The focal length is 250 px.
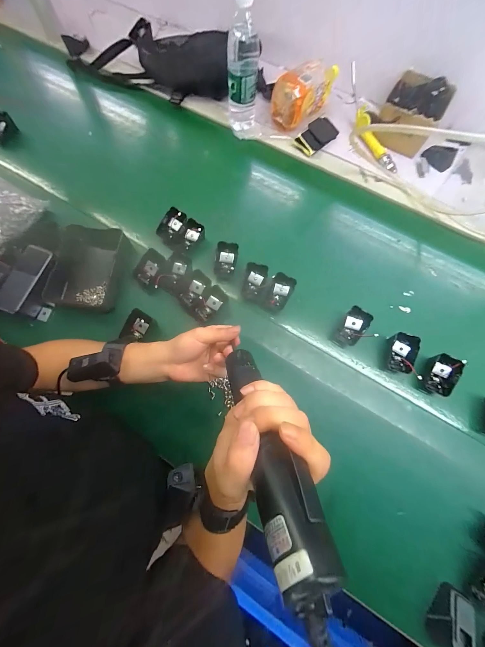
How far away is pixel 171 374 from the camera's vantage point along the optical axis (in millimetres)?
350

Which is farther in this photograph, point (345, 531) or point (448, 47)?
point (448, 47)

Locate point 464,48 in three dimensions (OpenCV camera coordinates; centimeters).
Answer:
(49.2, -60.9, 54.1)

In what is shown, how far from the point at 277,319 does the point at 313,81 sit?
0.555m

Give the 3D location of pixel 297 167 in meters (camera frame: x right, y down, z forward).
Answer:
(0.137, -0.391, 0.617)

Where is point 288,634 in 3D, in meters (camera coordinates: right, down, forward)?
(0.083, 0.566, 0.476)

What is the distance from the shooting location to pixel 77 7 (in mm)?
774

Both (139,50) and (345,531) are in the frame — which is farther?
(139,50)

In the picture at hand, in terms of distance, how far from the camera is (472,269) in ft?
1.713

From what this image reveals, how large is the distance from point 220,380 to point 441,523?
40.6cm

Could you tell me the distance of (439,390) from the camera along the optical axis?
1.470 feet

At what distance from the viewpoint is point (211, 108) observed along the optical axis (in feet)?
2.112

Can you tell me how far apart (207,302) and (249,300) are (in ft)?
0.279

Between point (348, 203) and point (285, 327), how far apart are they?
0.357m

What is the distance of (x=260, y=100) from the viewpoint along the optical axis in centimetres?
63.8

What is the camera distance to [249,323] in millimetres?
500

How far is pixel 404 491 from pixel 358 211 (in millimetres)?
563

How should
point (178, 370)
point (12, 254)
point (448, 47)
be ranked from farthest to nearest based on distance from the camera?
point (448, 47) > point (12, 254) > point (178, 370)

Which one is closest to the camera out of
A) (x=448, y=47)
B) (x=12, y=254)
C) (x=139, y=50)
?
(x=12, y=254)

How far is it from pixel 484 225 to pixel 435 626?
72.0cm

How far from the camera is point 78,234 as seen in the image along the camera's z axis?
49.5cm

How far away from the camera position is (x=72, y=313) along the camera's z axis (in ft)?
1.642

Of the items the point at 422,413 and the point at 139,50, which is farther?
the point at 139,50
